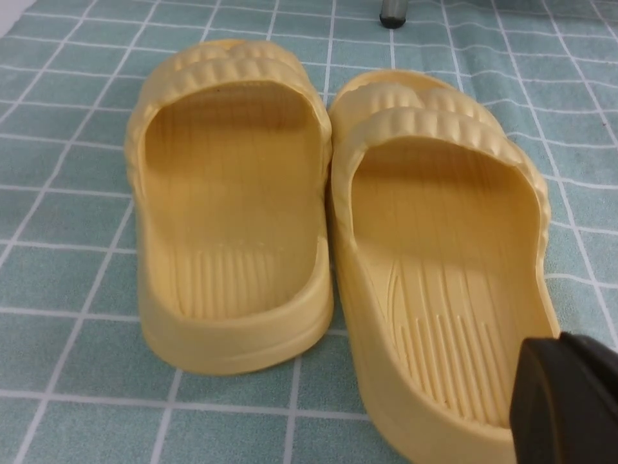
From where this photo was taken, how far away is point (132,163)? about 11.0 in
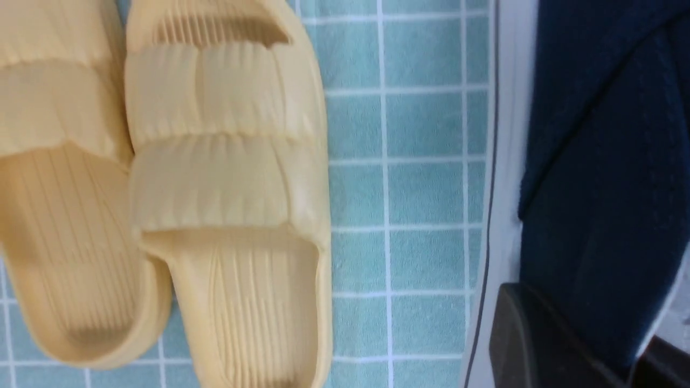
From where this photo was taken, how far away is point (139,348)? about 11.0 in
